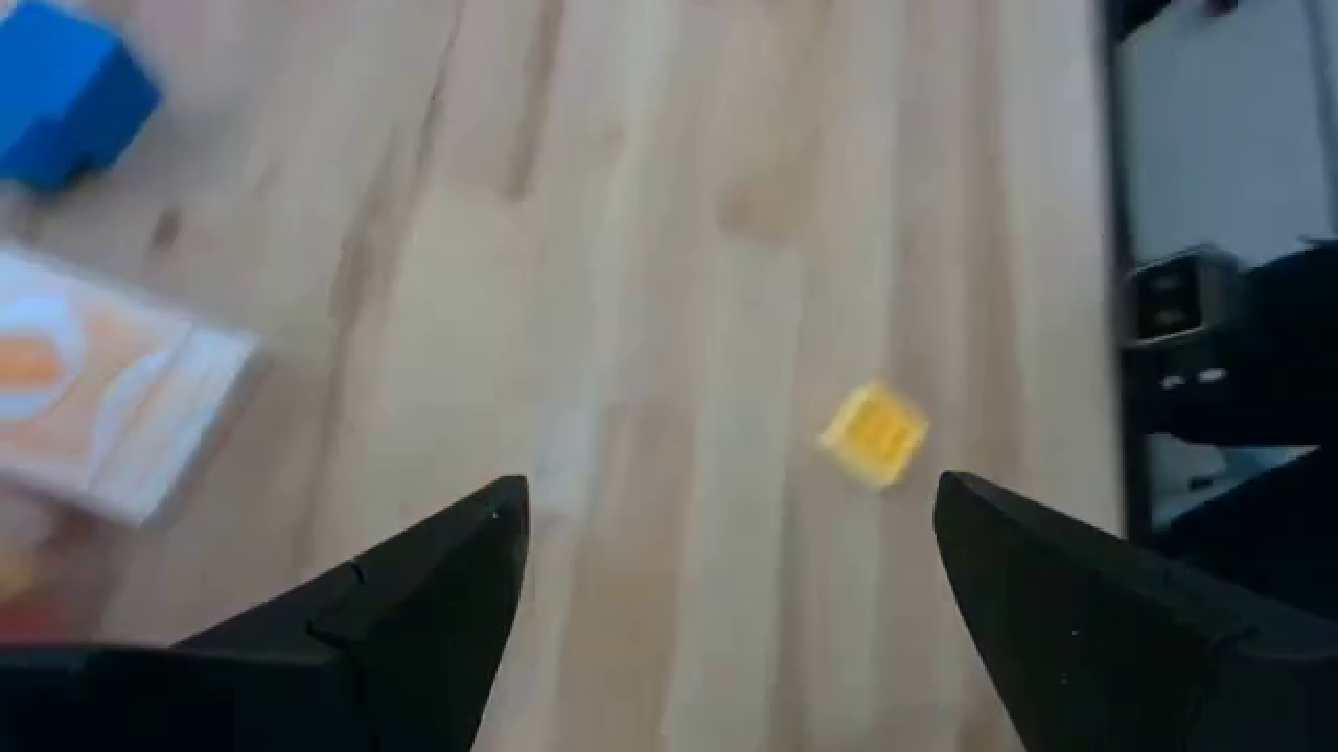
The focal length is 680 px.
Going sideways from the left border of the picture to the small yellow block located at <874, 431>, would the path cross the blue four-stud block located at <76, 86>'s horizontal position? yes
Nudge the blue four-stud block located at <76, 86> a little leftward in the picture: are the small yellow block located at <874, 431> and the blue four-stud block located at <76, 86> then further apart or closer together? further apart
